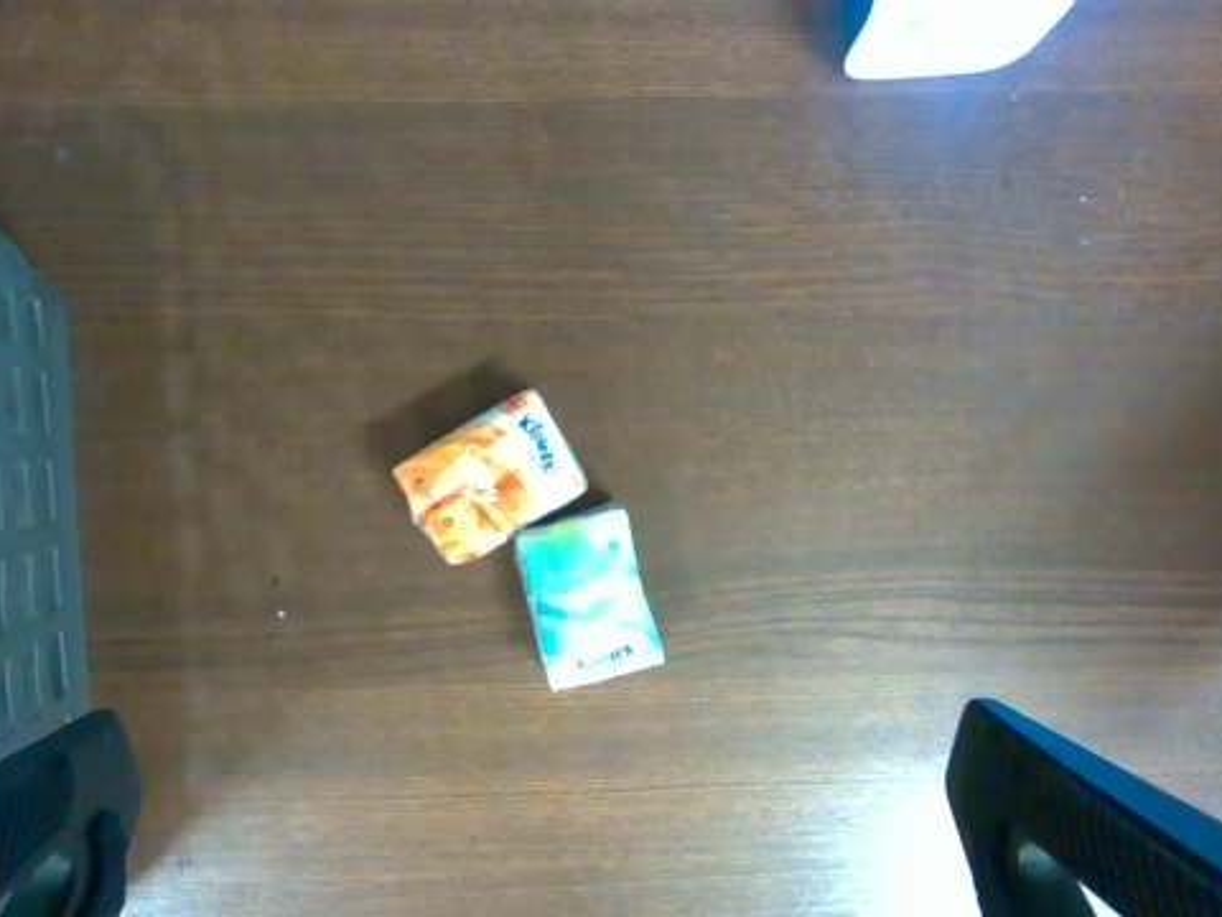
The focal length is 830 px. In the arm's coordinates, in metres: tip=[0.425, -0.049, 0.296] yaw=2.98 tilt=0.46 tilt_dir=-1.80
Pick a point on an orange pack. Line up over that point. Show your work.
Orange pack: at (487, 477)
Spot straight below the gripper: (527, 534)
Offset right in the image ≈ -0.018 m
Offset up in the image ≈ 0.025 m
Image right, in the arm's axes = (cos(yaw), sin(yaw)) = (cos(2.98), sin(2.98)) = (-0.987, 0.161)
Image up, in the arm's axes = (-sin(yaw), cos(yaw)) = (-0.161, -0.987)
Move = offset right · image right + offset up · image up = -0.018 · (-0.987, 0.161) + 0.025 · (-0.161, -0.987) = (0.014, -0.028) m
Goal = tip + move = (0.425, -0.049) + (0.014, -0.028) = (0.439, -0.077) m
Length of the move = √(0.014² + (-0.028)²) = 0.031 m
Lined up before the move (within 0.02 m)? 0.031 ≥ 0.02, so no
